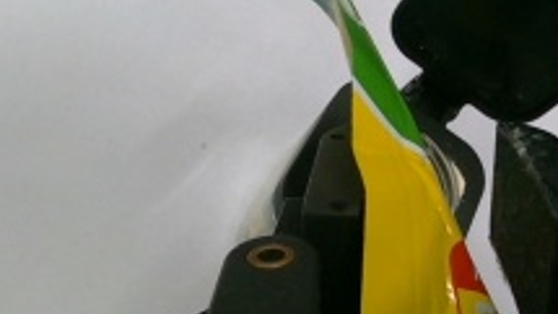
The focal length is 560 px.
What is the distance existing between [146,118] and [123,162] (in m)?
0.025

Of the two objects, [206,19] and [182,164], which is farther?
[206,19]

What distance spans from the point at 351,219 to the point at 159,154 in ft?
0.686

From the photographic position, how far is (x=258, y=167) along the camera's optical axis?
0.953 feet

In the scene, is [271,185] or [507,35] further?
[271,185]

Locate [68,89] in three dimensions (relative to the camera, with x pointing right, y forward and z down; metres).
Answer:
(-0.095, 0.279, -0.031)

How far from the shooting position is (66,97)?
27.7 cm

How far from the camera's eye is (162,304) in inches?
10.12

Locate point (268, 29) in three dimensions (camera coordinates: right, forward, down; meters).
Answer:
(-0.005, 0.319, -0.071)

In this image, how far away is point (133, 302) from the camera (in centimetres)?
25.5

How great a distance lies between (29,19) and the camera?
0.286m

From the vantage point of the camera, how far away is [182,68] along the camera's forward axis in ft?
0.978

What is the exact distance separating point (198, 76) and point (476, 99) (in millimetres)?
144

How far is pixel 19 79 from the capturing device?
275 mm

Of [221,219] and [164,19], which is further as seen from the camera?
[164,19]

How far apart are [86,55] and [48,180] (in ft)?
0.209

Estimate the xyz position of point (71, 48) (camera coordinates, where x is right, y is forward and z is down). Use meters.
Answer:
(-0.096, 0.286, -0.052)

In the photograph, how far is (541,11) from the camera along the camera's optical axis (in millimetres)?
186

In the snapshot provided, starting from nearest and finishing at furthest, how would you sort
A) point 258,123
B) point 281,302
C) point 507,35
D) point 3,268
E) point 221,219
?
point 281,302 → point 507,35 → point 3,268 → point 221,219 → point 258,123

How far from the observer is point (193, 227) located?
272 mm

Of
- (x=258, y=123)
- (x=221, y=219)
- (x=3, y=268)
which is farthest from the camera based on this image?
(x=258, y=123)

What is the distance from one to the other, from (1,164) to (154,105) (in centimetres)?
6.9
